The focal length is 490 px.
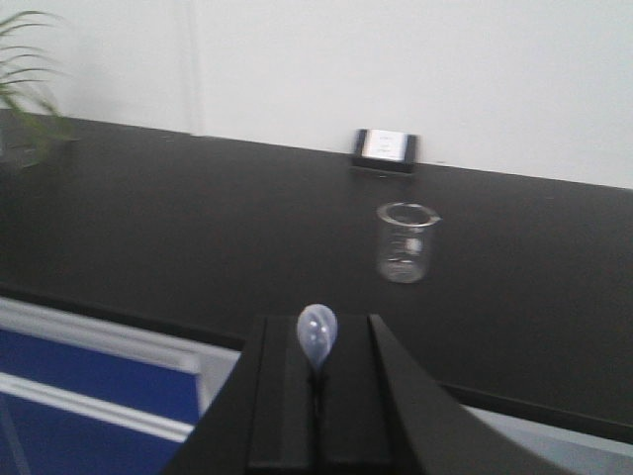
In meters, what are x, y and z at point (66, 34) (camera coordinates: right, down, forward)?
(-0.639, -0.484, 1.261)

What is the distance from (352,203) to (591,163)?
55.1 cm

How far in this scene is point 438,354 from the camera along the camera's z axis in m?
0.56

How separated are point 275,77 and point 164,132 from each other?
0.34 meters

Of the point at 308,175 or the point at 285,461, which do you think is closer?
the point at 285,461

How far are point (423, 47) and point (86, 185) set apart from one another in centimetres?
74.8

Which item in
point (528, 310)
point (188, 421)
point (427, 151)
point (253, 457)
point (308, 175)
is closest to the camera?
point (253, 457)

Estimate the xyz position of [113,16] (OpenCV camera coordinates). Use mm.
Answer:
(-497, -507, 1208)

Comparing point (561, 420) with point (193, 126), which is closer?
point (561, 420)

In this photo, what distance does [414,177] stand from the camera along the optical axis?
106.9cm

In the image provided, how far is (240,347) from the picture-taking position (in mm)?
570

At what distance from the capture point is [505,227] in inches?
34.08

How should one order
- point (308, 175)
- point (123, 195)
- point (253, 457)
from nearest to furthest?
point (253, 457) < point (123, 195) < point (308, 175)

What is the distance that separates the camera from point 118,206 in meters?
0.87

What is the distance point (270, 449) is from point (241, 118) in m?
1.21

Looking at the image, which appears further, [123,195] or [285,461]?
[123,195]

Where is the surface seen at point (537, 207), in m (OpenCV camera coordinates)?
(0.429, -0.029, 0.951)

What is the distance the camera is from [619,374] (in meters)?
0.54

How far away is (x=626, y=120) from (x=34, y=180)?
3.932 feet

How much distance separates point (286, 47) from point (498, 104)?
0.49 m

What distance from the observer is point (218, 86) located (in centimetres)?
121.4

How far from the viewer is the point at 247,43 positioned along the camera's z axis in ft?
3.77

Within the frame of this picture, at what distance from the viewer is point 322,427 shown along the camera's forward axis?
0.278 feet
